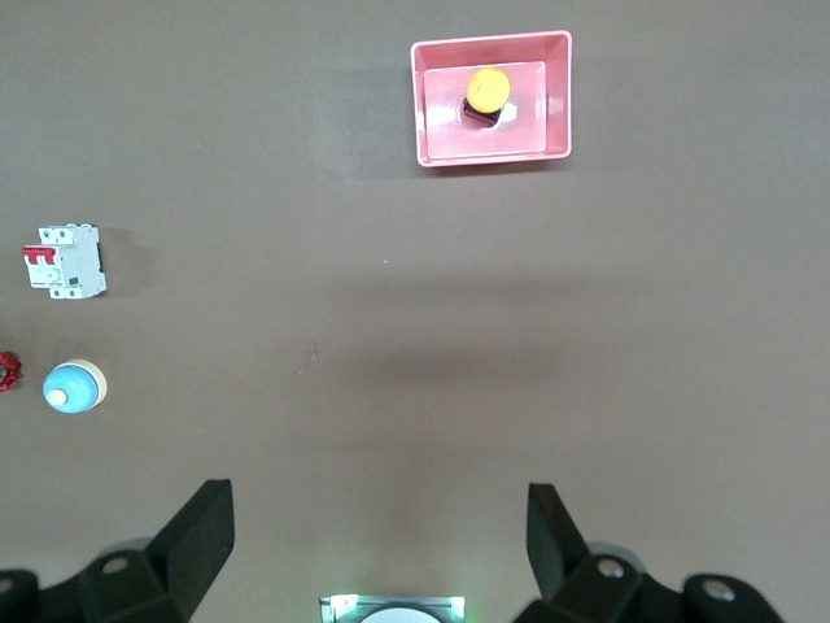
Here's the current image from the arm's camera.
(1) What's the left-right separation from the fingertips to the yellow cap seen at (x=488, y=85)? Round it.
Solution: Right by 8 centimeters
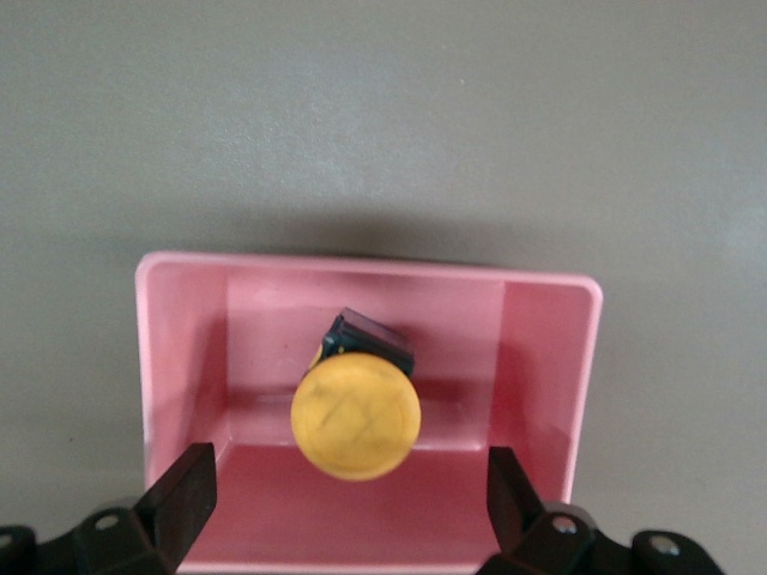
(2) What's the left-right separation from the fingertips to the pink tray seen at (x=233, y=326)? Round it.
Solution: Left by 6 centimeters
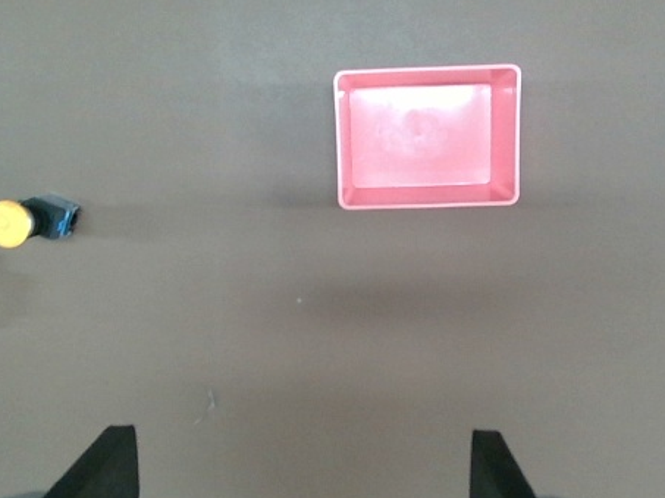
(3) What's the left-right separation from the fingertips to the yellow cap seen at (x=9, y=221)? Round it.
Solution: Left by 26 centimeters
